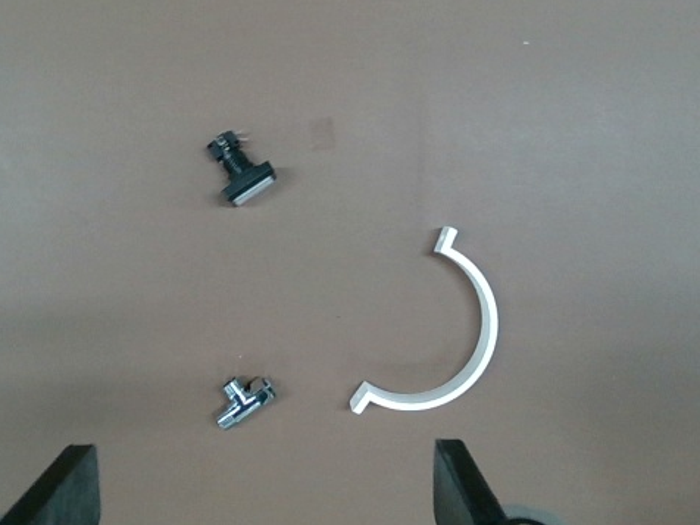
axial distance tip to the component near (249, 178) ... 35.1 cm.
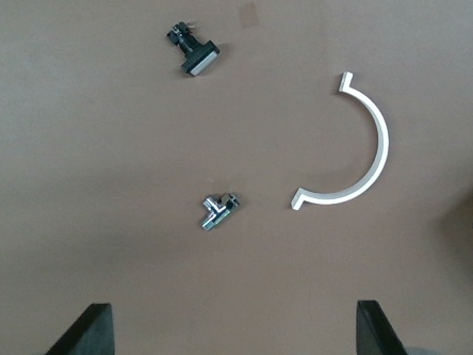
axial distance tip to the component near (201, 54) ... 36.1 cm.
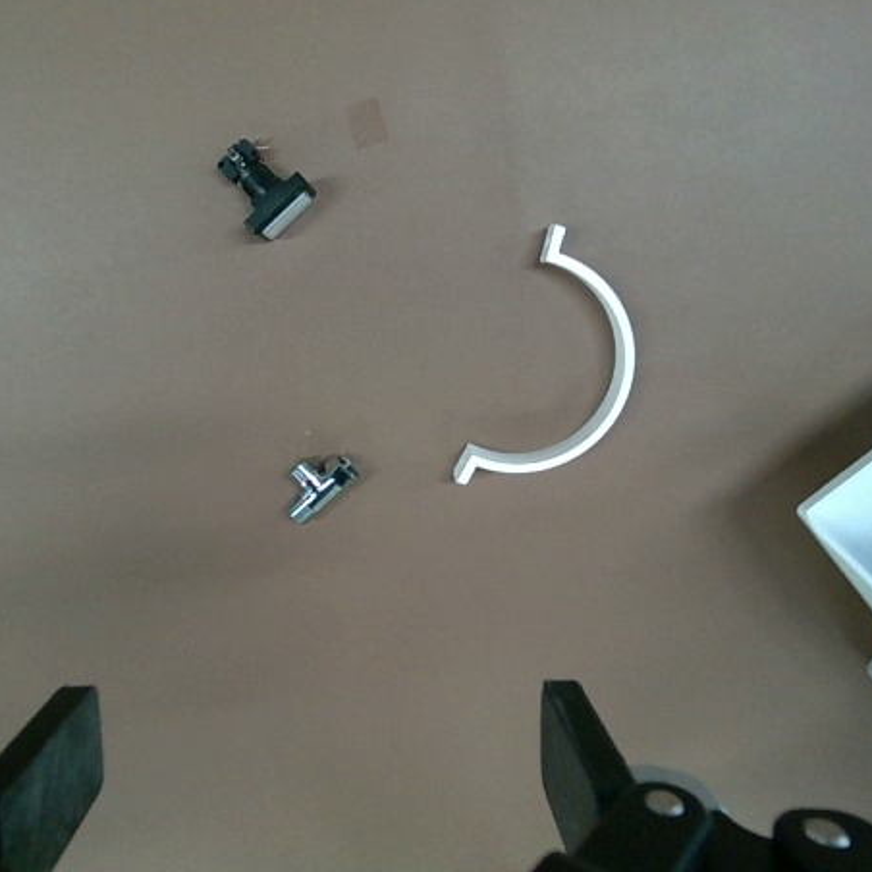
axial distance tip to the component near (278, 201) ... 35.0 cm.
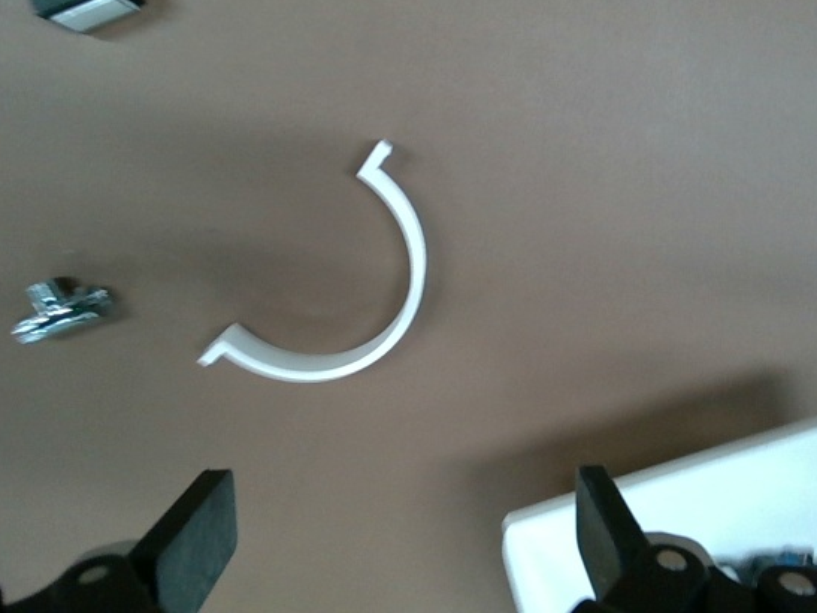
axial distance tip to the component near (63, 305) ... 22.2 cm.
